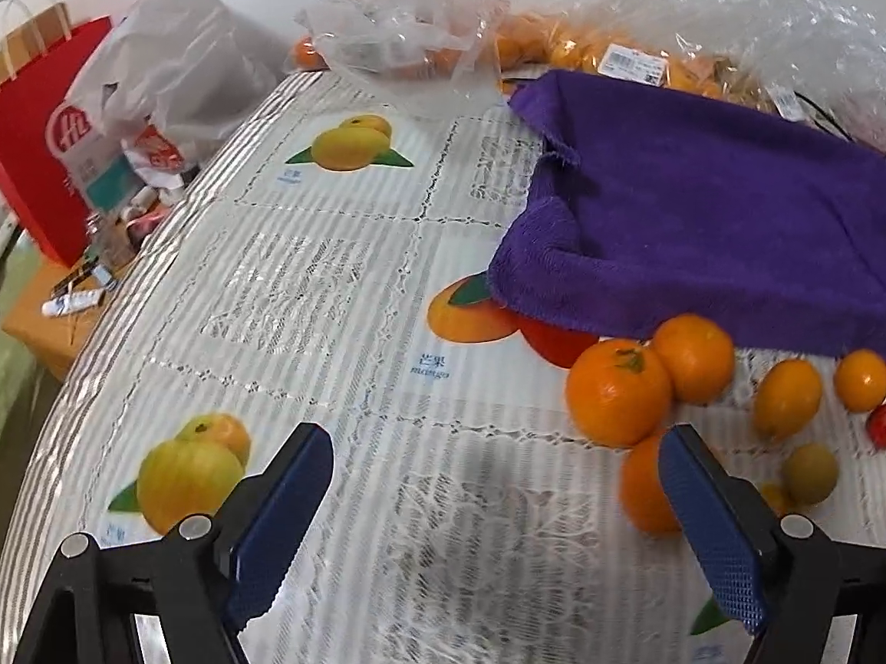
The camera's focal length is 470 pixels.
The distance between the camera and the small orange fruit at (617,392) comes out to 16.7 centimeters.
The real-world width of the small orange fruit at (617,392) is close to 4.0 centimeters.
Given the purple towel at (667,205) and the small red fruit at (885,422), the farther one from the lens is the purple towel.
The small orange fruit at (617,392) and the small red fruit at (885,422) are 16.0 centimeters apart.
